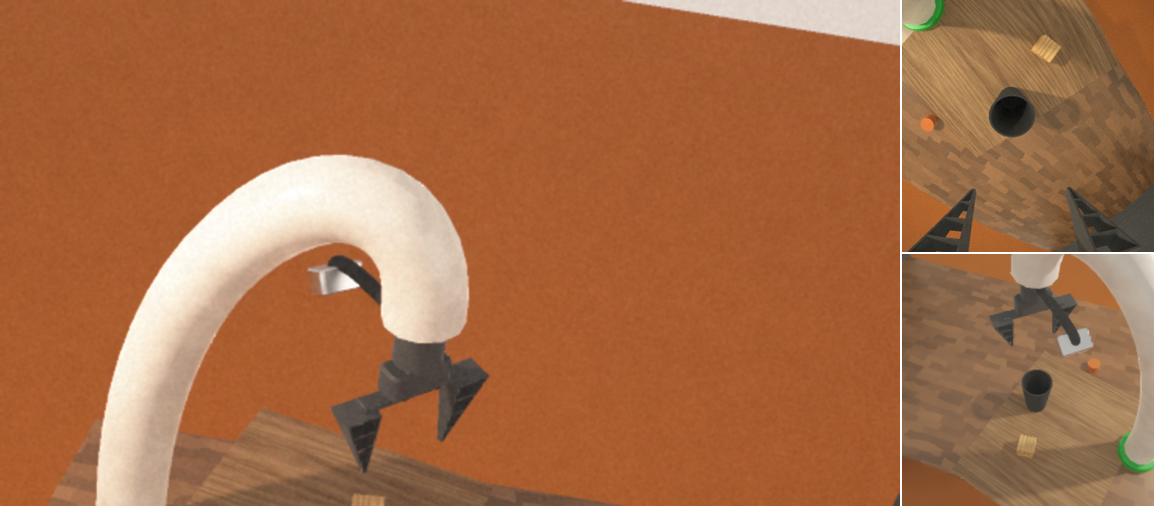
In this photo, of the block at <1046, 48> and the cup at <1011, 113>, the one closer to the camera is the block.
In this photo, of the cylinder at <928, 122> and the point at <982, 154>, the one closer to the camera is the cylinder at <928, 122>.
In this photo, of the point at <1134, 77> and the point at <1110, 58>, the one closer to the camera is the point at <1110, 58>.
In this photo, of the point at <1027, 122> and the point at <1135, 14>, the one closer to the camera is the point at <1027, 122>.
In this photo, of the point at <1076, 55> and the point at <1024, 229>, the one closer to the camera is the point at <1076, 55>.
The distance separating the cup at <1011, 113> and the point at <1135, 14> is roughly 122.8 cm.
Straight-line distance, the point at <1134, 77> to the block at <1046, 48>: 112.2 cm.
